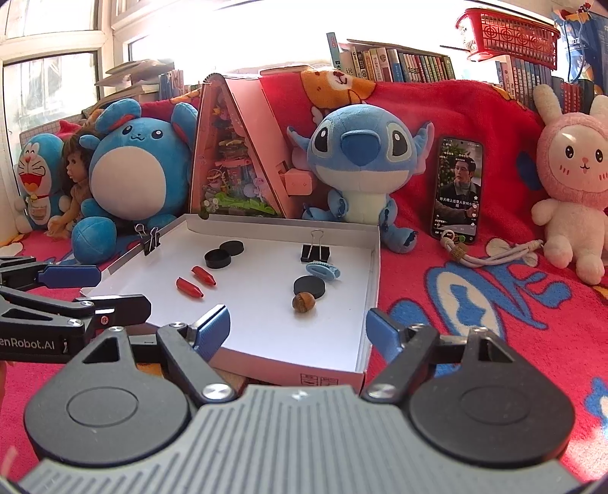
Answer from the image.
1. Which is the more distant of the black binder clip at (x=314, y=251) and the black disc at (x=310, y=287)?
The black binder clip
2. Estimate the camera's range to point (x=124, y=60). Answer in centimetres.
66.4 centimetres
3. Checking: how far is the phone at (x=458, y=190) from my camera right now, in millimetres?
381 millimetres
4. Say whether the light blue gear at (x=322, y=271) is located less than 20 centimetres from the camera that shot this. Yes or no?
No
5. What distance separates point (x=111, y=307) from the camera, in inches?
5.5 inches
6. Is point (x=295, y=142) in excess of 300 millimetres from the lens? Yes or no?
Yes
